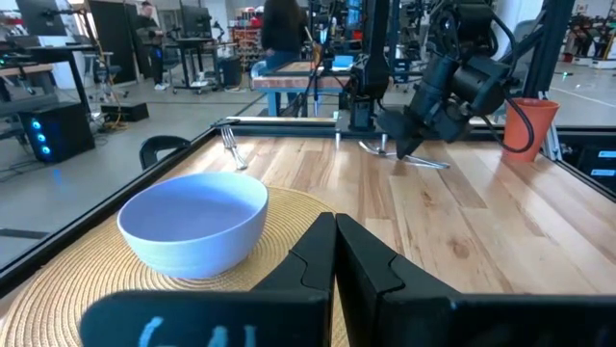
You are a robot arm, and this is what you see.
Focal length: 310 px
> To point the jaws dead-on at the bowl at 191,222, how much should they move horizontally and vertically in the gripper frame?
164 mm to the left; 134 mm down
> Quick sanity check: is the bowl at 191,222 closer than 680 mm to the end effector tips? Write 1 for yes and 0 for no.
1
